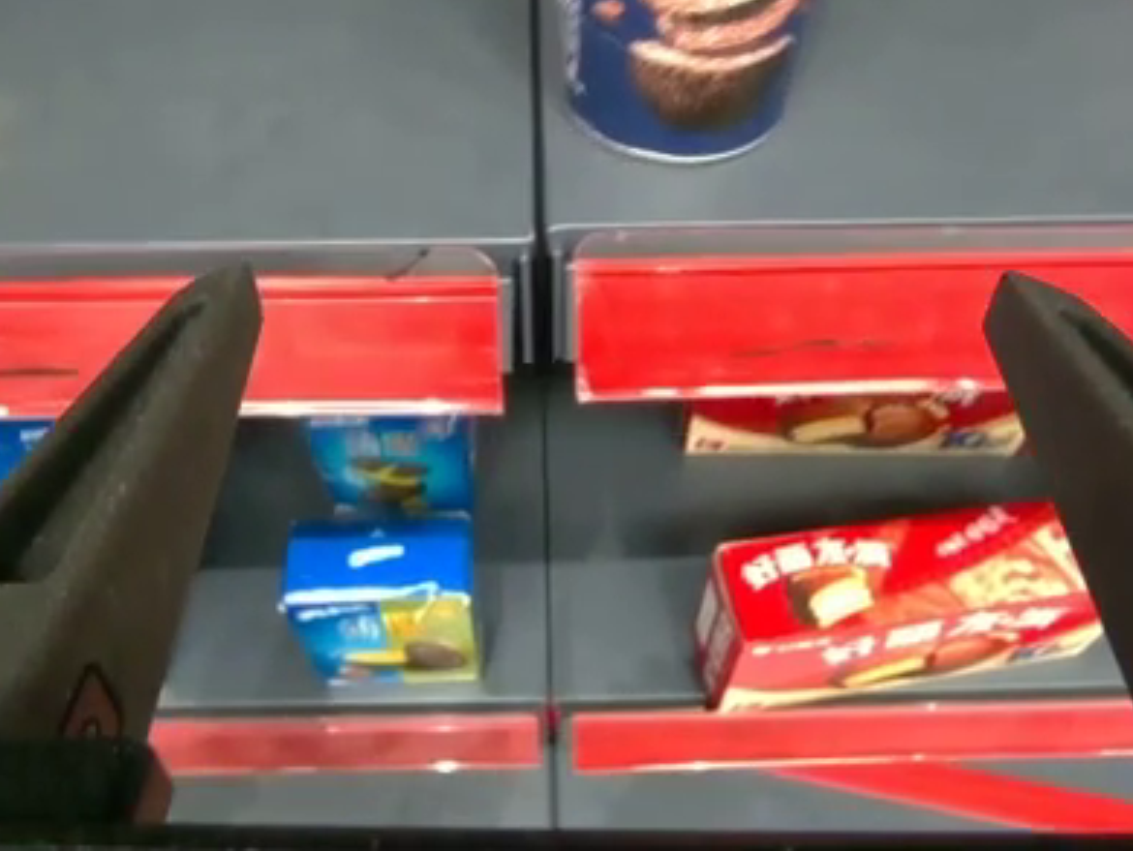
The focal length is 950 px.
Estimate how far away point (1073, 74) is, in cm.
30.4
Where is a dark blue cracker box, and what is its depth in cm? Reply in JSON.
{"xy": [376, 573], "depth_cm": 49.0}
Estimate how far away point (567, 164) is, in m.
0.280
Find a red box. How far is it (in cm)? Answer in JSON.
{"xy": [852, 608], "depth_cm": 50.9}
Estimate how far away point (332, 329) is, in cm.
25.8
